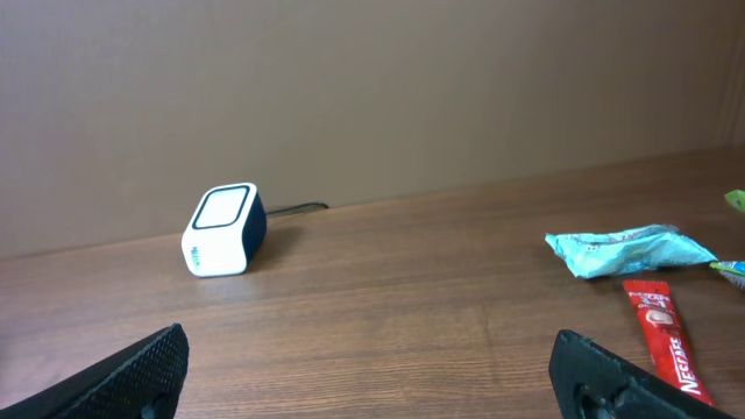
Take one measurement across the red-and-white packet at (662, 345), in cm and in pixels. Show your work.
Actual span ≈ 2.6 cm
Edges: (650, 350), (685, 337)
Span in the image = √((685 − 650)² + (350 − 337)²) = 37 px
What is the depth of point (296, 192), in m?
0.643
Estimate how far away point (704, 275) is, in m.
0.350
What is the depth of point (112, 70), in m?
0.561
